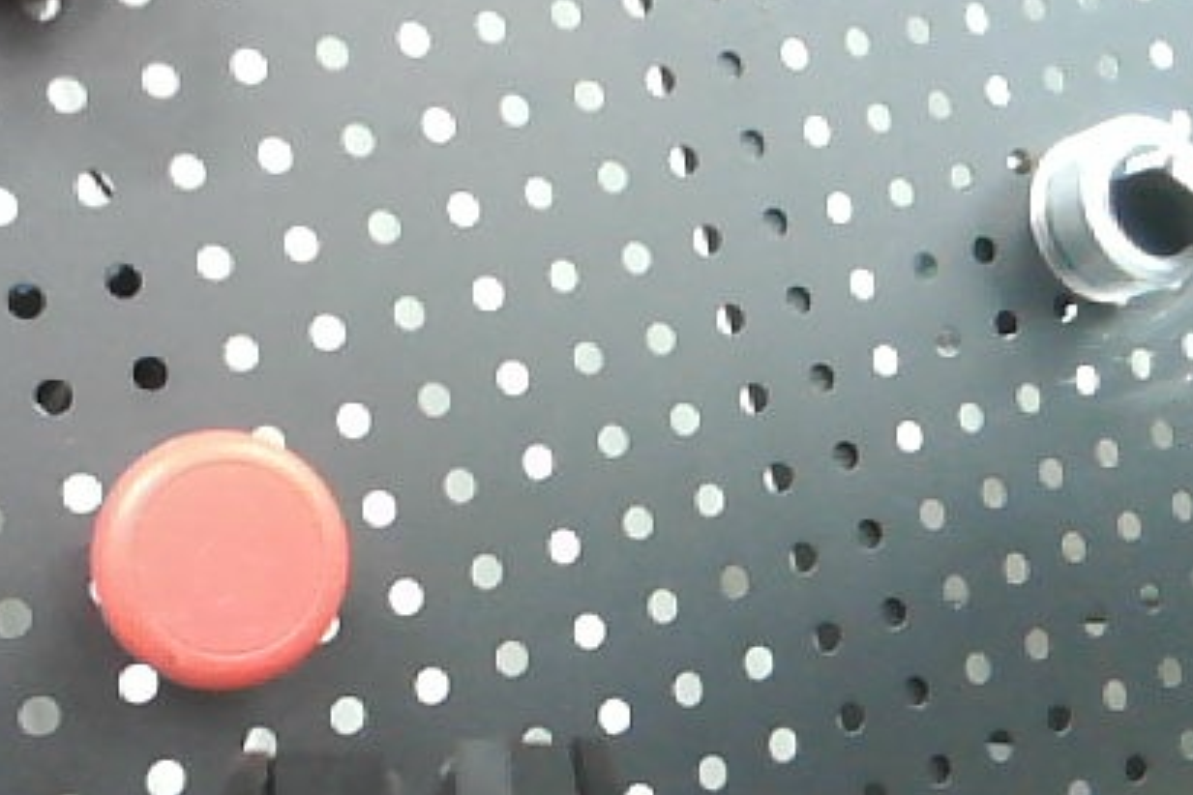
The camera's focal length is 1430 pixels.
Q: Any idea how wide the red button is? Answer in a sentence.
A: Width-wise, the red button comes in at 3.9 centimetres.
